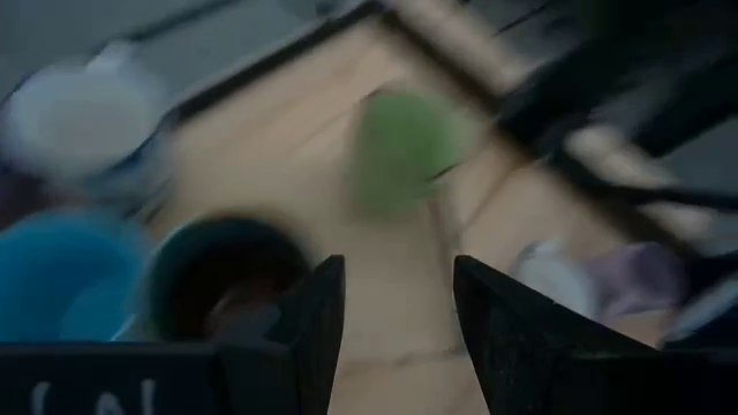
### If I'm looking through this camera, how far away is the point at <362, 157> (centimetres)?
30

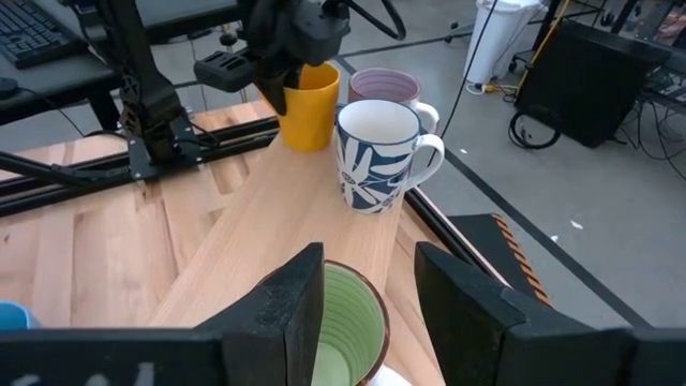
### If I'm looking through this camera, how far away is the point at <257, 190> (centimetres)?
43

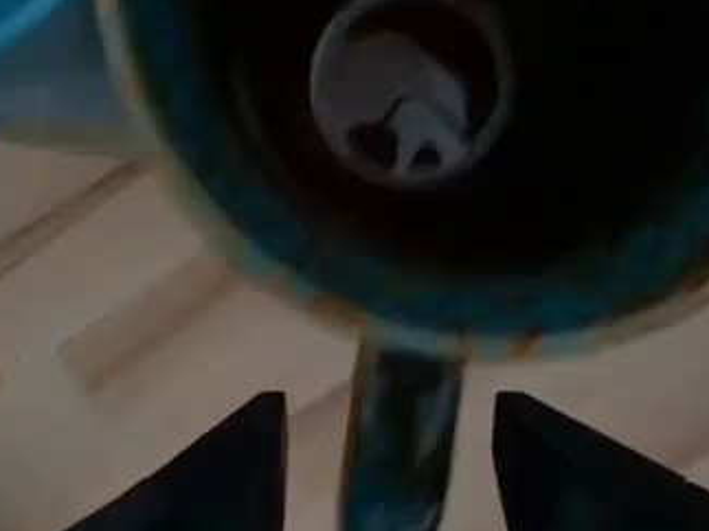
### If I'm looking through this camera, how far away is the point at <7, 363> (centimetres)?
34

